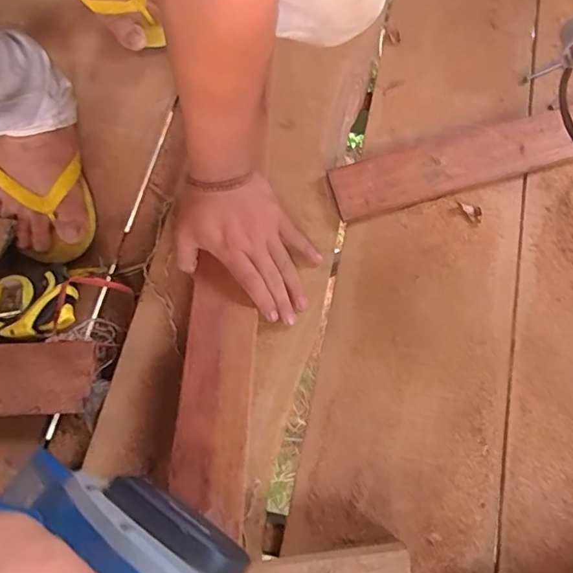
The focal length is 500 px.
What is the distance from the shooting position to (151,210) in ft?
1.967

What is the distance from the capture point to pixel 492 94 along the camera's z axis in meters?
0.579

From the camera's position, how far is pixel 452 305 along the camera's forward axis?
514 mm

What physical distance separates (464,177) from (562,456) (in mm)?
301

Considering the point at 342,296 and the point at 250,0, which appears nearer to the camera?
the point at 250,0

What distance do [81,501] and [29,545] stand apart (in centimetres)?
9.6

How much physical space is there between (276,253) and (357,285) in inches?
3.63

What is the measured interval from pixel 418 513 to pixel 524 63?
1.770ft

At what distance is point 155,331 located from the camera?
1.759ft

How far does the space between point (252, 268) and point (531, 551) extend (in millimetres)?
364

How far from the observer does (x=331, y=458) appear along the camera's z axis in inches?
19.07

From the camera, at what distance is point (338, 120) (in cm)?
59.2

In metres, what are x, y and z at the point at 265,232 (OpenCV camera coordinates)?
(-0.018, -0.057, 0.507)

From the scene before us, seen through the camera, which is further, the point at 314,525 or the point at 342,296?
the point at 342,296

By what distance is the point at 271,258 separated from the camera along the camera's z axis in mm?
512

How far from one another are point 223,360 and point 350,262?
0.553ft

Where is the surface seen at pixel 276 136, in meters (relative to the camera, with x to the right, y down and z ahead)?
(-0.008, -0.181, 0.587)

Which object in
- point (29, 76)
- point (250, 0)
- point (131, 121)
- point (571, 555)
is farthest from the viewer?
point (131, 121)

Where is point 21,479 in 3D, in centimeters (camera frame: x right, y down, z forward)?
(-21.4, 15.5, 44.6)

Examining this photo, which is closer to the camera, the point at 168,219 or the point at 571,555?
the point at 571,555

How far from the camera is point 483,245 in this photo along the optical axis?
52.7 cm

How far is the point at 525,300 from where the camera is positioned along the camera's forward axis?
506 millimetres

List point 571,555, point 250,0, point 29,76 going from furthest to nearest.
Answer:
point 29,76 → point 571,555 → point 250,0
